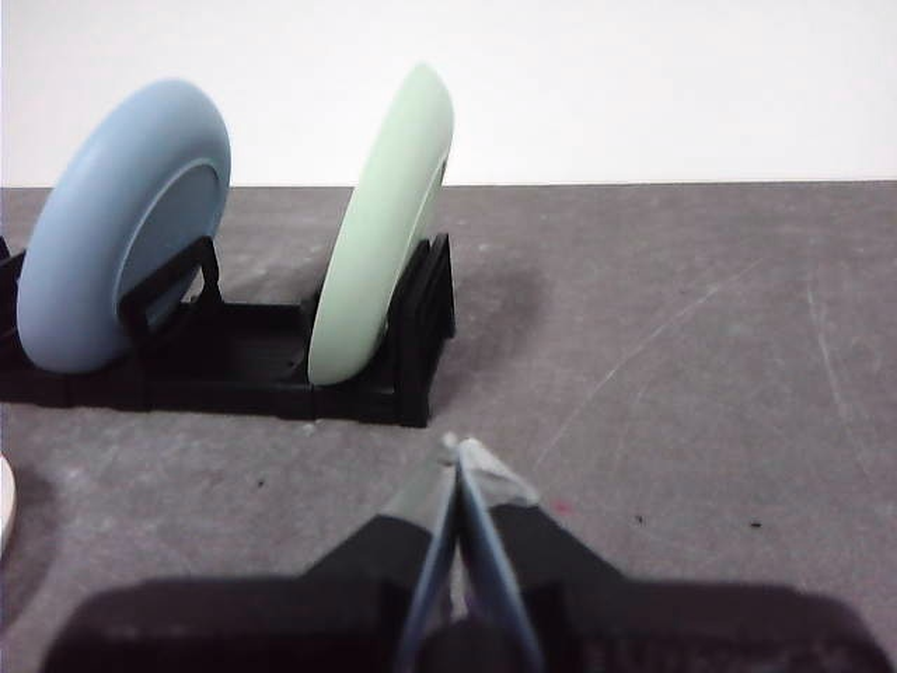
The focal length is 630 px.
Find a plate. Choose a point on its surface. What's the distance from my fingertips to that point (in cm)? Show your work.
Where the fingertips would meet: at (459, 456), depth ≈ 13.4 cm
Plate: at (142, 189), depth ≈ 33.5 cm
Forward = object depth − fingertip depth = 33.5 − 13.4 = 20.1 cm
Right of the fingertips ≈ -16.7 cm
Down from the fingertips ≈ -10.2 cm
Distance = √(forward² + right² + down²) = √(20.1² + (-16.7)² + (-10.2)²) = 28.1 cm
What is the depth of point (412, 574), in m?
0.080
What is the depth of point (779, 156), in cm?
70.7
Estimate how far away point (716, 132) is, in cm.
70.3
